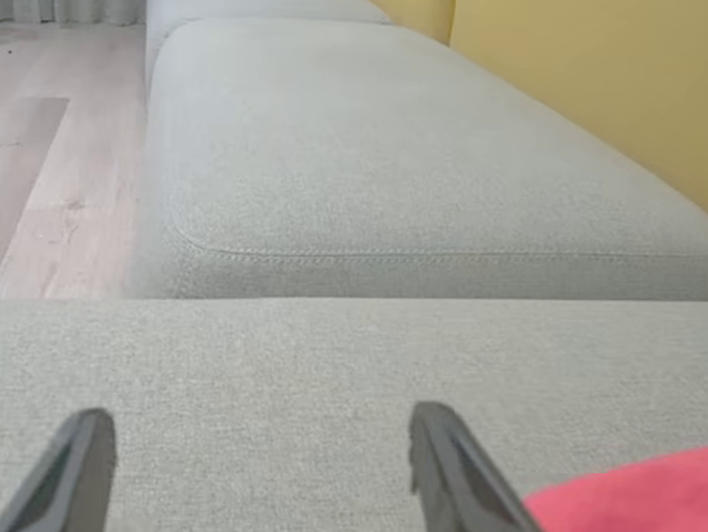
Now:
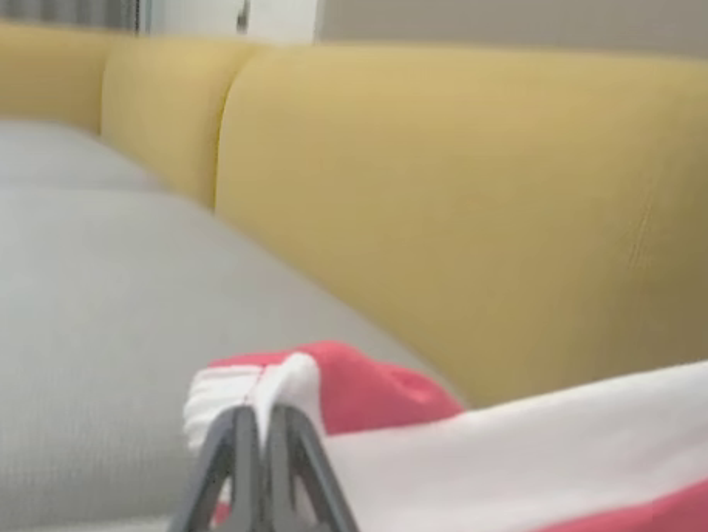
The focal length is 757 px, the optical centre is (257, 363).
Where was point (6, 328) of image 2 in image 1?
[255, 135]
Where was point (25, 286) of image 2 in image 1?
[269, 102]
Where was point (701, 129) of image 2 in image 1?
out of view
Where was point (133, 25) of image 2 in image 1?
out of view
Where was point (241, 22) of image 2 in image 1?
out of view
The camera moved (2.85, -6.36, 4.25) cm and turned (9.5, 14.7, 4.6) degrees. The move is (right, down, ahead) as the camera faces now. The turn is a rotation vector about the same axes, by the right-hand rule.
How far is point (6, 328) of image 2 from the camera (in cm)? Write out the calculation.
Match in image 1: (255, 135)
Lens distortion: small
Without the rotation = (255, 135) rotated by (-9.5, -14.7, -4.6) degrees = (46, 270)
Shift in y = 270 − 328 = -58 px
Pixels from centre = 270 − 363 = -93 px
Depth = (focal length × move down − pixels from centre × move ahead) ÷ shift = (757 × (-6.36) − (-93) × 4.25) ÷ (-58) = (-4814.52 − (-395.25)) ÷ (-58) = -4419.27 ÷ (-58) = 76.2 cm
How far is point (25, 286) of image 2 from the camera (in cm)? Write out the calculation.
Match in image 1: (269, 102)
Lens distortion: small
Without the rotation = (269, 102) rotated by (-9.5, -14.7, -4.6) degrees = (59, 238)
Shift in y = 238 − 286 = -48 px
Pixels from centre = 238 − 363 = -125 px
Depth = (focal length × move down − pixels from centre × move ahead) ÷ shift = (757 × (-6.36) − (-125) × 4.25) ÷ (-48) = (-4814.52 − (-531.25)) ÷ (-48) = -4283.27 ÷ (-48) = 89.2 cm
